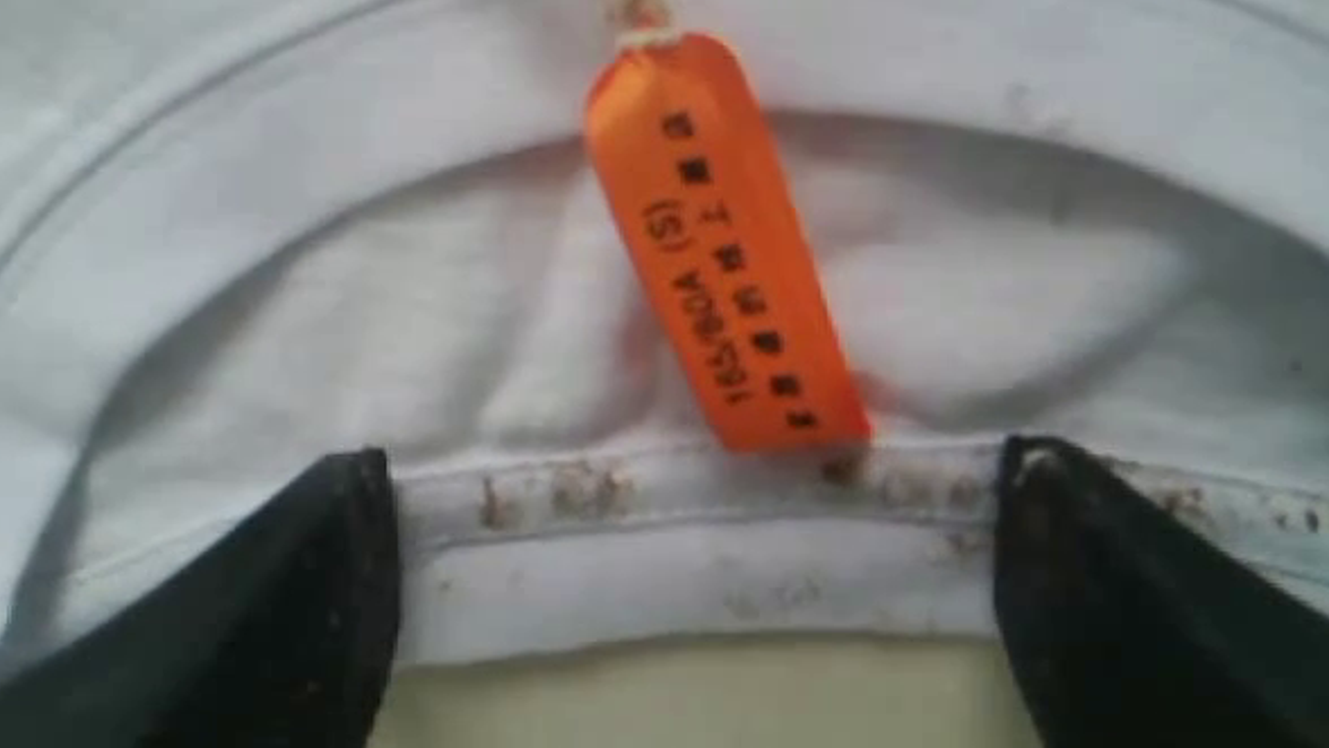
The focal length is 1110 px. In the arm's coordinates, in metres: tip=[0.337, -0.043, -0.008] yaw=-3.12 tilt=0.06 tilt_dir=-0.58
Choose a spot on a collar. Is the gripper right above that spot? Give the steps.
Collar: at (713, 543)
Going straight down, the gripper lands at: (700, 489)
Offset right in the image ≈ 0.001 m
Offset up in the image ≈ -0.007 m
Image right, in the arm's axes = (cos(yaw), sin(yaw)) = (cos(-3.12), sin(-3.12)) = (-1.000, -0.022)
Image up, in the arm's axes = (-sin(yaw), cos(yaw)) = (0.022, -1.000)
Move = offset right · image right + offset up · image up = 0.001 · (-1.000, -0.022) + (-0.007) · (0.022, -1.000) = (-0.001, 0.007) m
Target = tip + move = (0.337, -0.043) + (-0.001, 0.007) = (0.336, -0.036) m
Length of the move = √((-0.001)² + 0.007²) = 0.007 m
Lined up (within 0.02 m)? 0.007 < 0.02, so yes
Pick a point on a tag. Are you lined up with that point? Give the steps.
Tag: at (722, 247)
Going straight down, the gripper lands at: (700, 489)
Offset right in the image ≈ 0.002 m
Offset up in the image ≈ 0.032 m
Image right, in the arm's axes = (cos(yaw), sin(yaw)) = (cos(-3.12), sin(-3.12)) = (-1.000, -0.022)
Image up, in the arm's axes = (-sin(yaw), cos(yaw)) = (0.022, -1.000)
Move = offset right · image right + offset up · image up = 0.002 · (-1.000, -0.022) + 0.032 · (0.022, -1.000) = (-0.001, -0.032) m
Target = tip + move = (0.337, -0.043) + (-0.001, -0.032) = (0.336, -0.075) m
Length of the move = √((-0.001)² + (-0.032)²) = 0.032 m
Lined up (within 0.02 m)? 0.032 ≥ 0.02, so no
